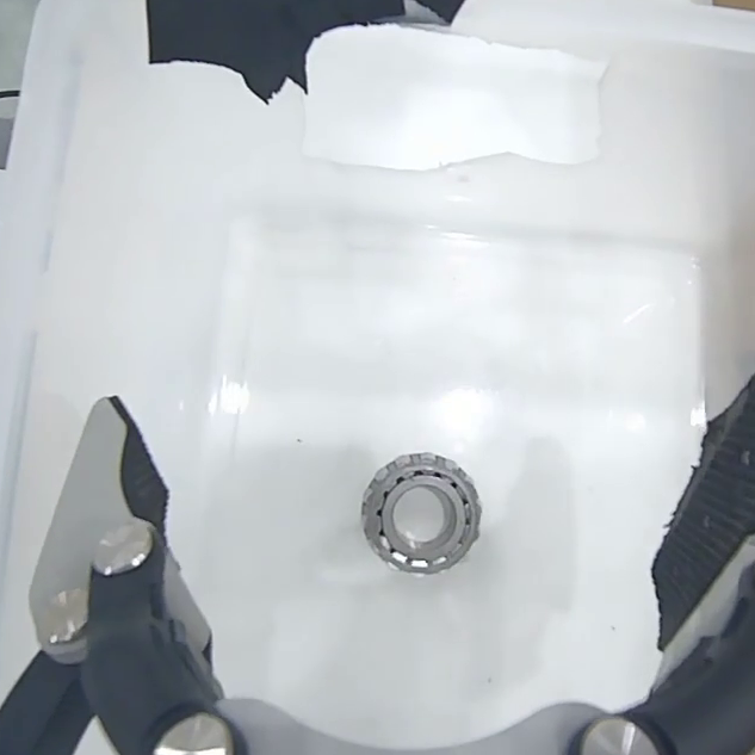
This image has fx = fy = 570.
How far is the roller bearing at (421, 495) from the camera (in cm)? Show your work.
Physical size ≈ 3.6 cm
Edges: (421, 453), (421, 574)
Apparent size = 574 − 453 = 121 px
Distance = focal length × physical size ÷ apparent size = 570 × 3.6 ÷ 121 = 17.0 cm
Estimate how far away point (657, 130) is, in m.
0.140
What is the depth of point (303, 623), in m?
0.181
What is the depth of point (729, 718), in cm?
6.4
